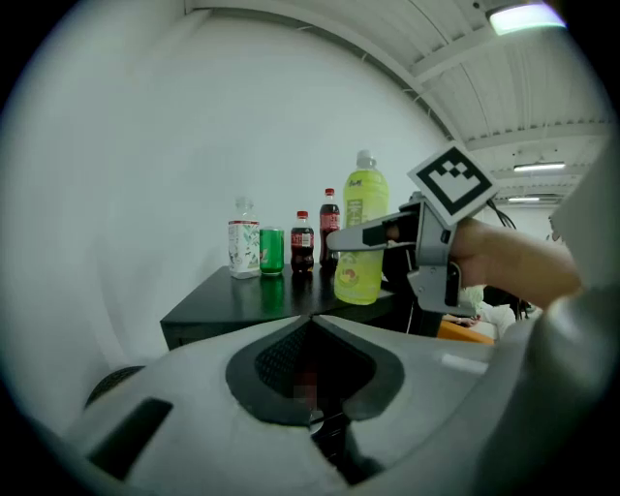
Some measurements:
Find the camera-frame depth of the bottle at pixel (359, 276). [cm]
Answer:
Roughly 16.8 centimeters from the viewpoint.
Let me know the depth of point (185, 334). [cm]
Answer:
It's about 11.5 centimeters away.
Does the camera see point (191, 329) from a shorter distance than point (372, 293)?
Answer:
yes
